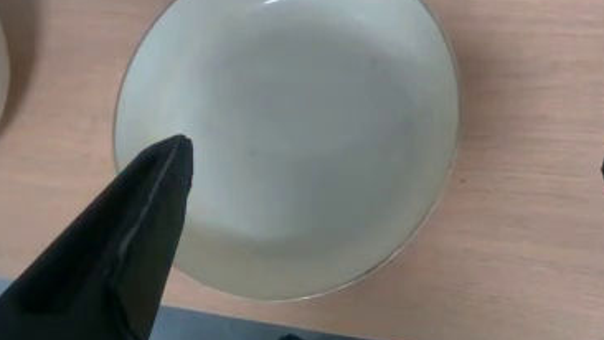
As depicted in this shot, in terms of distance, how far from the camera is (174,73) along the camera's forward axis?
0.889ft

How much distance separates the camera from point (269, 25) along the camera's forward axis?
26.6 centimetres

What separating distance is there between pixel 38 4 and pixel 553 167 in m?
0.302

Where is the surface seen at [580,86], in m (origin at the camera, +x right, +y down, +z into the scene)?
(0.125, -0.038, 0.230)

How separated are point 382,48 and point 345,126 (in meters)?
0.041

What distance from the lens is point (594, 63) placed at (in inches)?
8.99

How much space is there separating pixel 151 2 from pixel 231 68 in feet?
0.248

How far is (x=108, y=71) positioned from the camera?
12.38 inches

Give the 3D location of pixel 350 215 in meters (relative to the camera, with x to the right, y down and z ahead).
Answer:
(0.023, 0.021, 0.245)

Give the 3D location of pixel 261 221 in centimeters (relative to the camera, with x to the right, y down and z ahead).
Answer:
(-1.8, 2.4, 25.7)

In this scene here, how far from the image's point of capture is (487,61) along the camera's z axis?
0.796 ft

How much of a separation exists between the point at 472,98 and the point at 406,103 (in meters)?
0.031

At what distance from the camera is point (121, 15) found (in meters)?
0.314

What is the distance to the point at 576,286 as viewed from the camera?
0.717ft

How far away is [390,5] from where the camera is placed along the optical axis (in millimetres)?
240

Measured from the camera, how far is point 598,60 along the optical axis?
0.228 meters

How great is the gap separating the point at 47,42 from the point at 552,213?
11.54 inches
